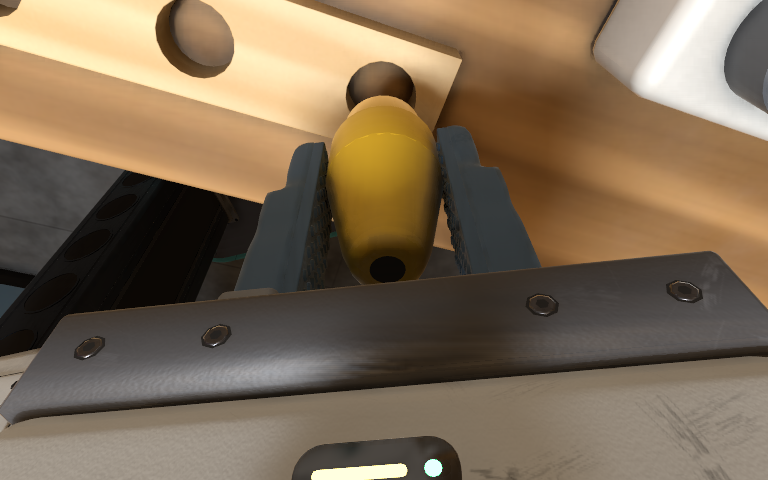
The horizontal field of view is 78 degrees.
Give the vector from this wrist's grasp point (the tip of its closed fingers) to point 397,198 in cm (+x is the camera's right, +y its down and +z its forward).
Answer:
(0.4, 1.6, -4.1)

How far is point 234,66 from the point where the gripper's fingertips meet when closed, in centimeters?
8.8

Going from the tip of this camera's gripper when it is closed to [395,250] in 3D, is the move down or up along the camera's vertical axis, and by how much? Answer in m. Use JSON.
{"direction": "down", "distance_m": 0.030}

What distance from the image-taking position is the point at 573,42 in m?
0.213

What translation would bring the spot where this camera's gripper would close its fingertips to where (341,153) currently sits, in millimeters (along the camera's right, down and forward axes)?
(-12, 2, -22)

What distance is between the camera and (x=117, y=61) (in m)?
0.199

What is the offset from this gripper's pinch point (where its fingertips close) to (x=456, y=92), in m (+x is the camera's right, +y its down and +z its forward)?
(0.035, -0.043, 0.064)

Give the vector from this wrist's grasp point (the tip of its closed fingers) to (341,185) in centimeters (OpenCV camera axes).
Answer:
(-1.2, 1.2, -3.0)

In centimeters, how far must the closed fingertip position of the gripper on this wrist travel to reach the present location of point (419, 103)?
6.3

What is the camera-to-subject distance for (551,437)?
54 millimetres

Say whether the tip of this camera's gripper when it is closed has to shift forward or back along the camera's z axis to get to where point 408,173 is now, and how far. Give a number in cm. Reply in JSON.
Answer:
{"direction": "back", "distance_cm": 3.4}

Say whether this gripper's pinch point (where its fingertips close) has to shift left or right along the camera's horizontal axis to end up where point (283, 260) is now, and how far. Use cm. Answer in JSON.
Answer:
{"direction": "left", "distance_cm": 2.3}

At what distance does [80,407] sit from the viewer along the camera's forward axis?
6.7 centimetres

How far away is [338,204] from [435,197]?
27 millimetres

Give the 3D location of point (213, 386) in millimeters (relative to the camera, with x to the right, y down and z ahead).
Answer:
(-24, 21, 67)

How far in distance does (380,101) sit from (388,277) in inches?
2.94

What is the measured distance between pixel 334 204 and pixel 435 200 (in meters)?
0.028

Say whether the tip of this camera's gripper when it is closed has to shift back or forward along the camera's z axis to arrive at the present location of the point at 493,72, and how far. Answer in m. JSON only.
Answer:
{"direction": "forward", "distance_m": 0.059}

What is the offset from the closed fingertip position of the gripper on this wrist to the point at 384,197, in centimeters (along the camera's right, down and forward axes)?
(0.0, 1.6, -4.1)

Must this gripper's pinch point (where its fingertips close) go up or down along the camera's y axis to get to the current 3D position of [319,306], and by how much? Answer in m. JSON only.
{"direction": "down", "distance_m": 0.038}
